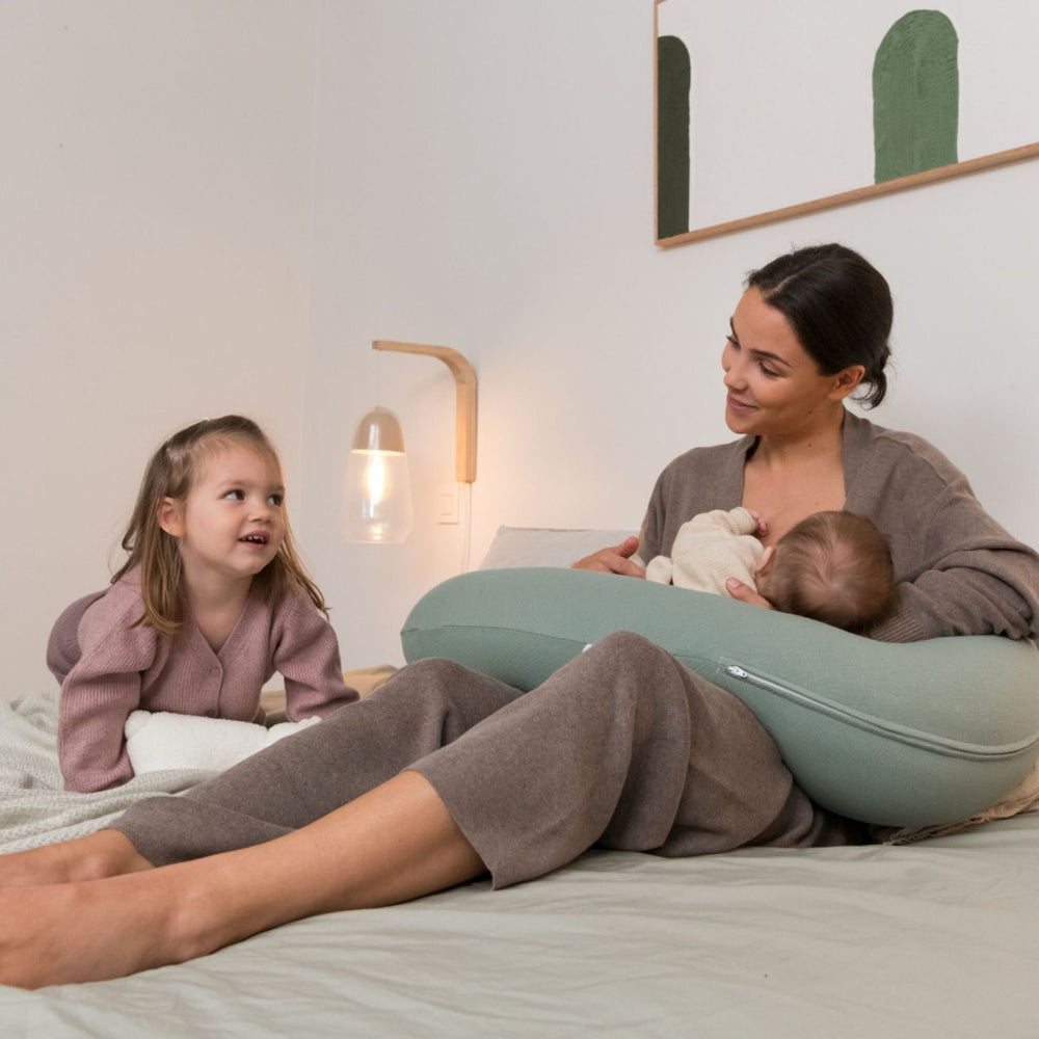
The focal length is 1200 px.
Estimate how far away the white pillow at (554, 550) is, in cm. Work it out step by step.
Edge pixels: (489, 545), (622, 541)
Physical span ≈ 27.2 cm
Apparent span = √((622 - 489)² + (545 - 541)²) = 133 px
Depth = focal length × physical span / apparent span = 1200 × 27.2 / 133 = 245.4 cm
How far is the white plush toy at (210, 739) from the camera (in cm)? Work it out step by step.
Edge pixels: (127, 720), (319, 720)
Physical span ≈ 26.1 cm
Apparent span = 319 - 127 = 192 px
Depth = focal length × physical span / apparent span = 1200 × 26.1 / 192 = 163.1 cm
